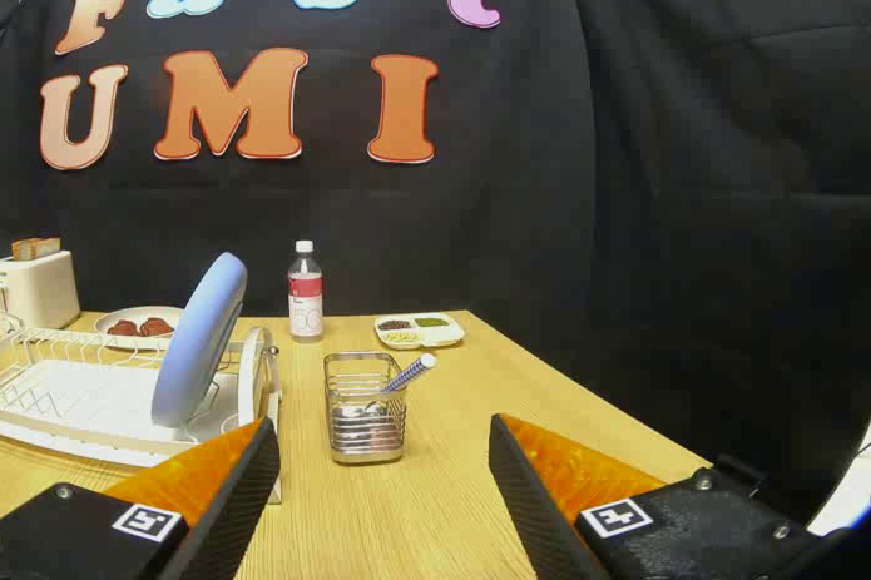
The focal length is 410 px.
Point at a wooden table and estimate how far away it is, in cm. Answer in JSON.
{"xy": [381, 553], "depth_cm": 20.7}
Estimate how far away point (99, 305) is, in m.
0.854
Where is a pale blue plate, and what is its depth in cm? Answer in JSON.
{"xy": [202, 340], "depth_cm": 27.3}
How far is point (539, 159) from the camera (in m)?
0.909
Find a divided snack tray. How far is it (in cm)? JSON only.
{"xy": [420, 330], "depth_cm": 70.2}
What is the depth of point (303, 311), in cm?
66.8
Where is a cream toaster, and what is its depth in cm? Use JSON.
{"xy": [30, 288], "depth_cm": 53.2}
